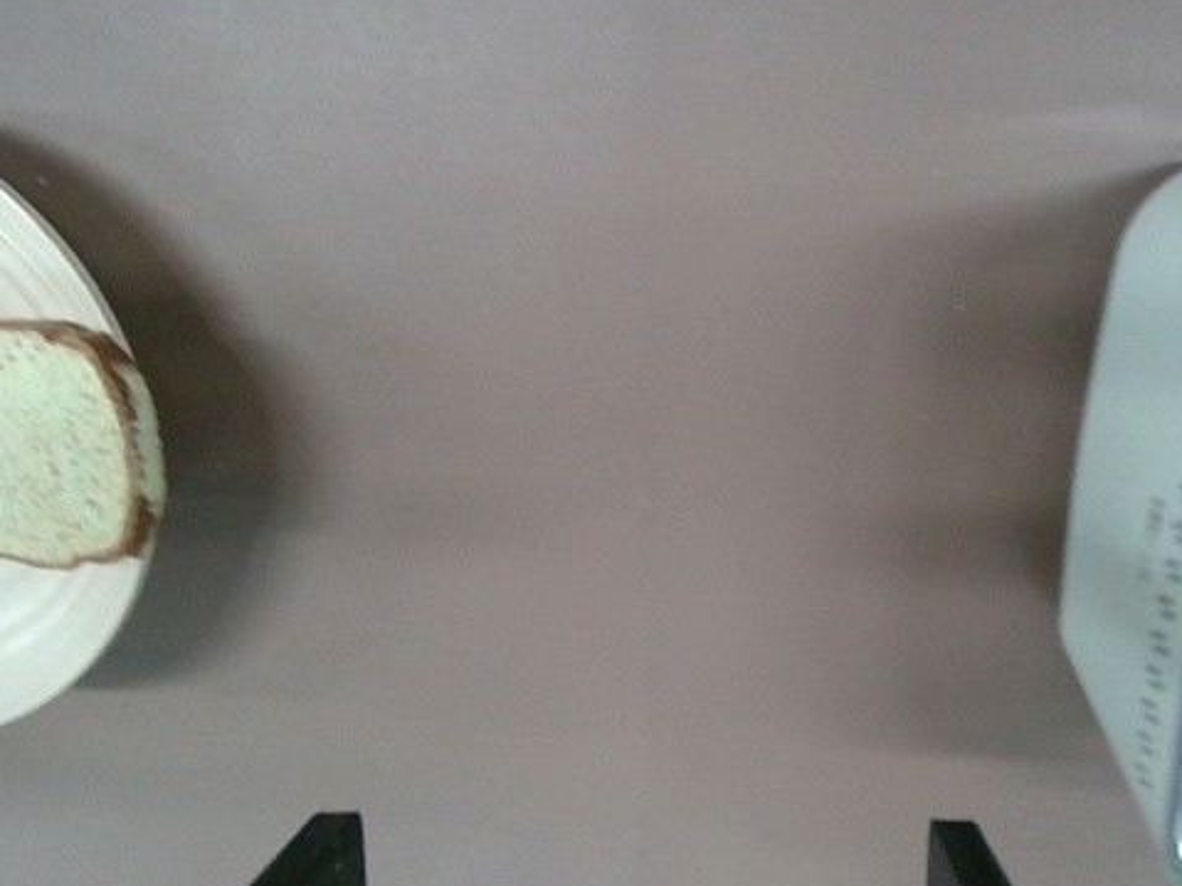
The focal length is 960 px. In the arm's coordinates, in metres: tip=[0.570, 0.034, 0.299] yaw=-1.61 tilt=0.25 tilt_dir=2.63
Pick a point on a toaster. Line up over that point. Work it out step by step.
Toaster: at (1168, 563)
Spot straight below the gripper: (759, 408)
Error right in the image ≈ 0.142 m
Error up in the image ≈ -0.016 m
Image right, in the arm's axes = (cos(yaw), sin(yaw)) = (cos(-1.61), sin(-1.61)) = (-0.039, -0.999)
Image up, in the arm's axes = (-sin(yaw), cos(yaw)) = (0.999, -0.039)
Move = error right × image right + error up × image up = 0.142 × (-0.039, -0.999) + (-0.016) × (0.999, -0.039) = (-0.022, -0.141) m
Target = tip + move = (0.570, 0.034) + (-0.022, -0.141) = (0.548, -0.107) m
Length of the move = √((-0.022)² + (-0.141)²) = 0.143 m
Lined up before moving (within 0.02 m)? 0.143 ≥ 0.02, so no
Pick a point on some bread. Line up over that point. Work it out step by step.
Bread: at (20, 440)
Spot straight below the gripper: (759, 408)
Error right in the image ≈ -0.348 m
Error up in the image ≈ -0.010 m
Image right, in the arm's axes = (cos(yaw), sin(yaw)) = (cos(-1.61), sin(-1.61)) = (-0.039, -0.999)
Image up, in the arm's axes = (-sin(yaw), cos(yaw)) = (0.999, -0.039)
Move = error right × image right + error up × image up = -0.348 × (-0.039, -0.999) + (-0.010) × (0.999, -0.039) = (0.004, 0.348) m
Target = tip + move = (0.570, 0.034) + (0.004, 0.348) = (0.574, 0.382) m
Length of the move = √(0.004² + 0.348²) = 0.348 m
Lined up before moving (within 0.02 m)? 0.348 ≥ 0.02, so no
